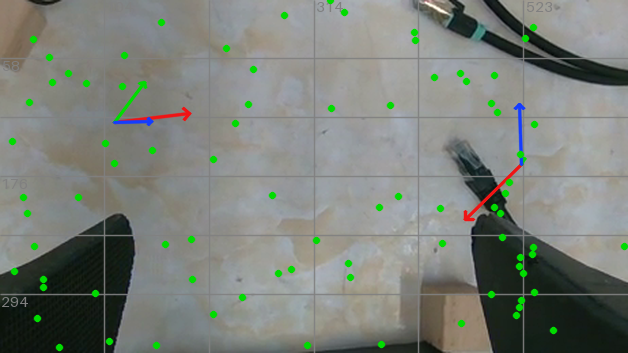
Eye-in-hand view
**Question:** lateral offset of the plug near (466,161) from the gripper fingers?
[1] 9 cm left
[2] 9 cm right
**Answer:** 2

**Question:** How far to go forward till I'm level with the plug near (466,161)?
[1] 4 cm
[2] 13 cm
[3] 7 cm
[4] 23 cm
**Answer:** 2

